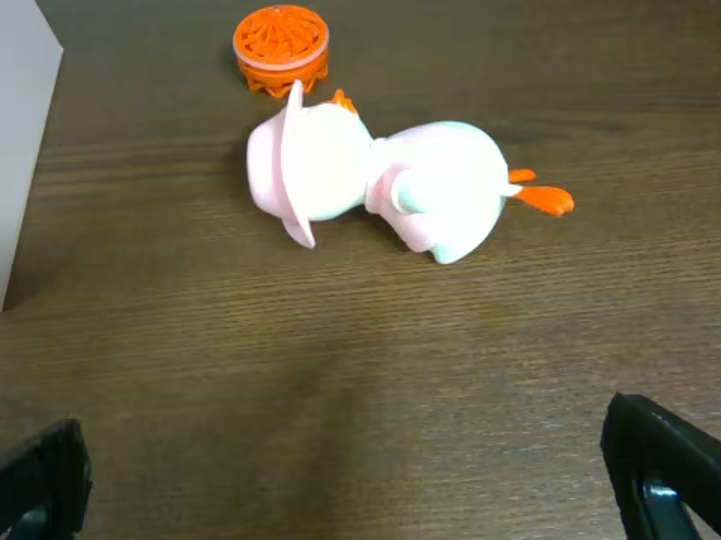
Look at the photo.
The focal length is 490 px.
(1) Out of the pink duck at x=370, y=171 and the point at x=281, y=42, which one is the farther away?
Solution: The point at x=281, y=42
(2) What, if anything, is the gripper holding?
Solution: Nothing
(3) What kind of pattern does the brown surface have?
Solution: Wood grain
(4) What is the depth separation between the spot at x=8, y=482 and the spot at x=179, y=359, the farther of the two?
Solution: About 122 mm
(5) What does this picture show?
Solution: A pale pink and mint toy duck wearing a hat lies on its side on a dark wooden surface near a round orange object, with dark gripper fingers at the lower corners.
